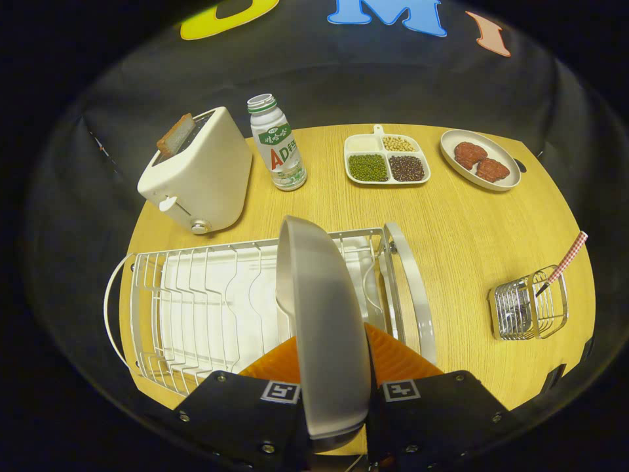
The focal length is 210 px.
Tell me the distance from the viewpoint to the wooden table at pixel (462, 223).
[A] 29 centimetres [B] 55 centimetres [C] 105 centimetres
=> A
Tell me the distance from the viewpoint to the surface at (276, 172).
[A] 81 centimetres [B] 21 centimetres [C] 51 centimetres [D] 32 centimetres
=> D
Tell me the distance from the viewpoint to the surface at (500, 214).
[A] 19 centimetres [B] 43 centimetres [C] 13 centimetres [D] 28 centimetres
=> D
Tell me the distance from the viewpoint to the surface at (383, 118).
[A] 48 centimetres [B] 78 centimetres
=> A
